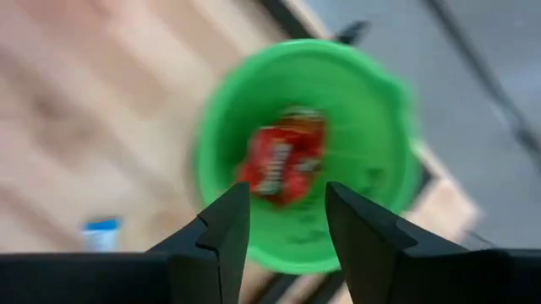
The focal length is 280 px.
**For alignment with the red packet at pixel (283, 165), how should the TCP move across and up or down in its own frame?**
Right 0.003 m, down 0.051 m.

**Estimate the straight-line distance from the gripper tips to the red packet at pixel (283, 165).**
0.157 m.

